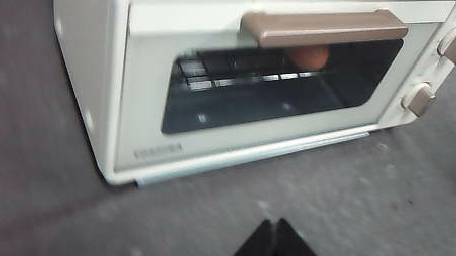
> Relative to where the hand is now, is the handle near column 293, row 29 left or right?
Right.
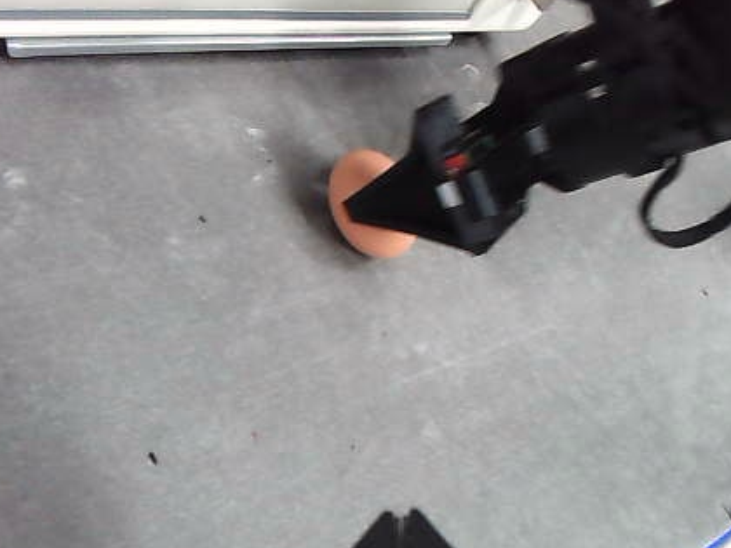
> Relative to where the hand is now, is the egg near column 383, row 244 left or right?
Left.
